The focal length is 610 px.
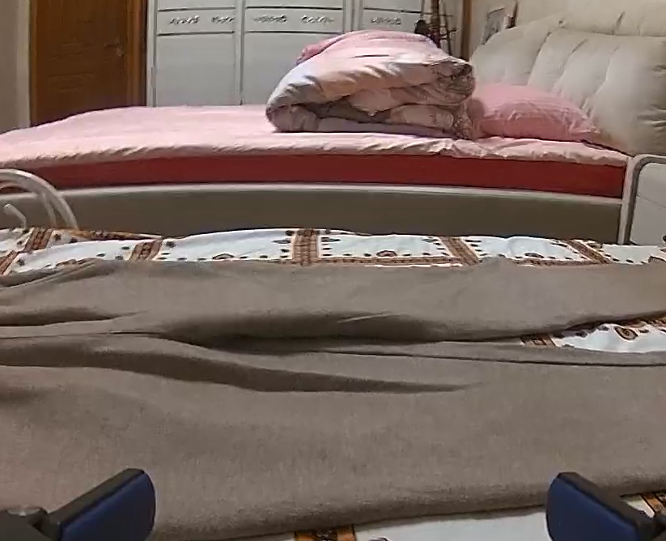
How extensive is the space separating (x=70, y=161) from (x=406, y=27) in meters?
3.086

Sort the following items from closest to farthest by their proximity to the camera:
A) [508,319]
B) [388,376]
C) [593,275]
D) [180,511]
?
[180,511] < [388,376] < [508,319] < [593,275]

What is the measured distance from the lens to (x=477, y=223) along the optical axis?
4.463 feet

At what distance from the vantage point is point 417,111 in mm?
1501

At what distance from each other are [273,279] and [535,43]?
2091 mm

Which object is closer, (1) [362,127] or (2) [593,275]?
(2) [593,275]

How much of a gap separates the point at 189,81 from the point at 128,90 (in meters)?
0.492

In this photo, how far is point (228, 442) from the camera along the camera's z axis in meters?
0.329

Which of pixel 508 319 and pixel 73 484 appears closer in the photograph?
pixel 73 484

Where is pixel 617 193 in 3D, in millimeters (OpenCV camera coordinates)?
(727, -212, 1422)

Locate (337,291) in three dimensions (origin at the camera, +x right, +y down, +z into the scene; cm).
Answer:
(0.4, 2.0, 55.3)

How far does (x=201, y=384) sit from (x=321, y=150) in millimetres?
1022

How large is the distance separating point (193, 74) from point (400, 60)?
109.26 inches

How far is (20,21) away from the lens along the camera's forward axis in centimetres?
396.1

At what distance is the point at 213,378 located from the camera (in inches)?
15.86

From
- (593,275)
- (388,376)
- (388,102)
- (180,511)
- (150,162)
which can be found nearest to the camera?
(180,511)

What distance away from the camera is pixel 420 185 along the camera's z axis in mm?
1388

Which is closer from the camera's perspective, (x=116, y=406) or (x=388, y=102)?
(x=116, y=406)

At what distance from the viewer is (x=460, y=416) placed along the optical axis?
1.201 feet

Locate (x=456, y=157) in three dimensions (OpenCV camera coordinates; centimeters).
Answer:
(28.8, -26.8, 138.2)

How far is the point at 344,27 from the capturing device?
151.00 inches

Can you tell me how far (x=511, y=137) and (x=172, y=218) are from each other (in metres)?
0.902

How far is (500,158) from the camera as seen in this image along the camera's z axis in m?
1.389
